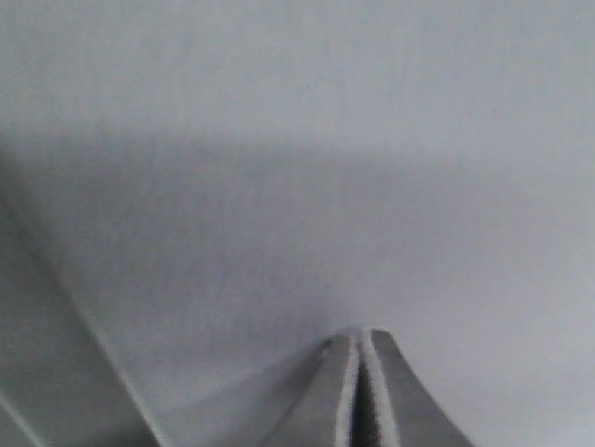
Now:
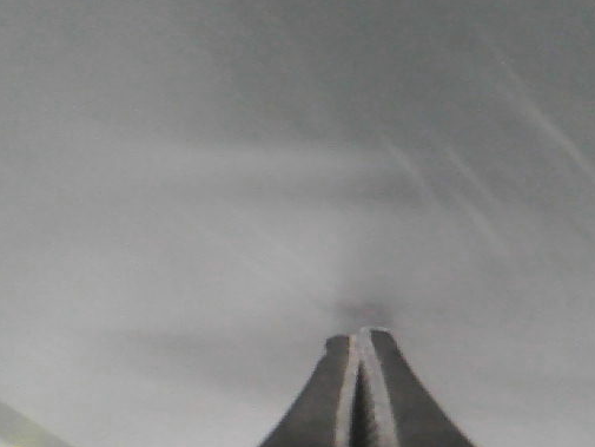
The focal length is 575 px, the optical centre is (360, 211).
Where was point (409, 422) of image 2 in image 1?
on the gripper
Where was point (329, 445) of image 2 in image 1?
on the gripper
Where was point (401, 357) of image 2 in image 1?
on the gripper
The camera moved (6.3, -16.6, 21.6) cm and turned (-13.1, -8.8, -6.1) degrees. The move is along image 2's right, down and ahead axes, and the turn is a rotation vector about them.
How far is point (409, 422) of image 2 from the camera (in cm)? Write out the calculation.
Match in image 1: it moves with the camera, so can't triangulate
Estimated depth ≈ 8.0 cm
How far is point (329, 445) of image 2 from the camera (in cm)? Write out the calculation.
Match in image 1: it moves with the camera, so can't triangulate
Estimated depth ≈ 7.5 cm
